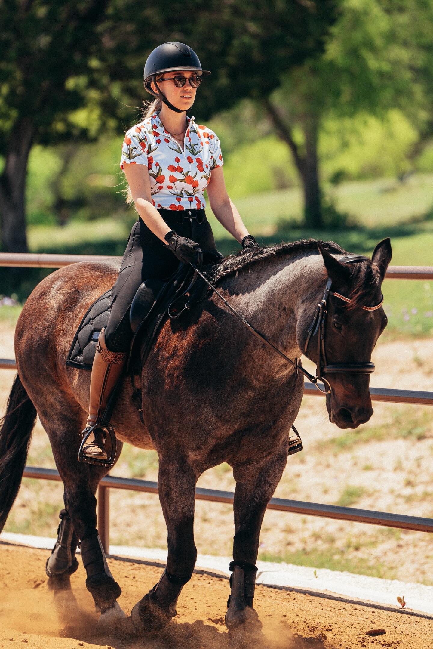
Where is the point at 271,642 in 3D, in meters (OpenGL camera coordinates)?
(0.25, -1.45, -6.71)

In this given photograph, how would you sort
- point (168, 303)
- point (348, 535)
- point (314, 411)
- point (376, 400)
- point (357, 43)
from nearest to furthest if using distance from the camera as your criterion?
point (168, 303)
point (376, 400)
point (348, 535)
point (314, 411)
point (357, 43)

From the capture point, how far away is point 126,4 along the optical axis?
35.4 meters

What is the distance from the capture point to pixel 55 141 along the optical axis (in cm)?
4122

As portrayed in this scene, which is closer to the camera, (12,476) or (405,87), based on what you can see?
(12,476)

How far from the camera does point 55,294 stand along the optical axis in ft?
26.5

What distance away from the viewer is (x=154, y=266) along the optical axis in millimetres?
6652

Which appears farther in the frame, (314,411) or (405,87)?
(405,87)

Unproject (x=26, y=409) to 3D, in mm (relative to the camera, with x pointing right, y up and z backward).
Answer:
(-1112, -497, -8617)

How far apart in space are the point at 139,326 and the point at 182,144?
0.87 meters

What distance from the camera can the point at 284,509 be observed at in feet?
27.0

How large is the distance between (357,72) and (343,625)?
42567 millimetres

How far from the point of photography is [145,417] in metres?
6.61

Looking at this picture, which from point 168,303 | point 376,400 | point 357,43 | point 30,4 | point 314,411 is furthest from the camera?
point 357,43

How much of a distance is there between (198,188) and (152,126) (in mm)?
364

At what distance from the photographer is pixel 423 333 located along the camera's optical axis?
21.3m

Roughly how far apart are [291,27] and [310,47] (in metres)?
0.86

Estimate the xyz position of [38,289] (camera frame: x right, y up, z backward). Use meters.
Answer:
(-1.01, 0.20, -8.31)

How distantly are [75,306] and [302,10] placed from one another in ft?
105

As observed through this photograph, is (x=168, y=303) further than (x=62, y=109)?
No

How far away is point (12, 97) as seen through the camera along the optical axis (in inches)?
1378

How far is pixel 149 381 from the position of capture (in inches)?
255

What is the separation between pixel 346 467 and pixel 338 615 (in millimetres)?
7090
